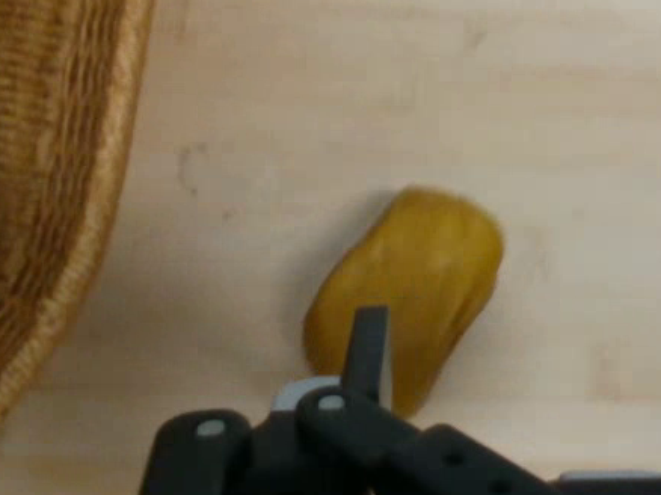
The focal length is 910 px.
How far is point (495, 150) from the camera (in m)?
0.37
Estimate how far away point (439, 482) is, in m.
0.11
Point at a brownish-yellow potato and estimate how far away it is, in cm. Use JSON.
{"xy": [427, 263], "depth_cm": 32.4}
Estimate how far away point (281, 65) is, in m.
0.37
